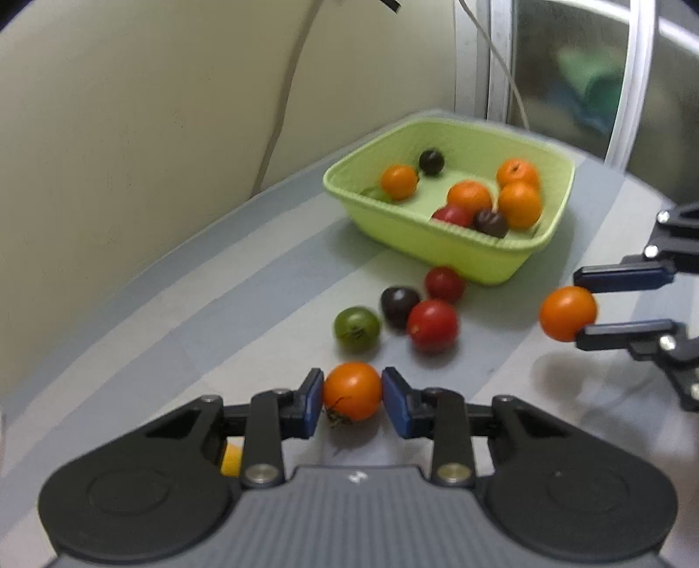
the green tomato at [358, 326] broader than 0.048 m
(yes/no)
No

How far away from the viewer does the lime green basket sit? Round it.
Roughly 0.30 m

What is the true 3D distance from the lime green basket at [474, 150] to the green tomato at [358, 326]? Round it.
Roughly 0.24 m

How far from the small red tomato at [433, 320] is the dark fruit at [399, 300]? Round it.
Roughly 0.03 m

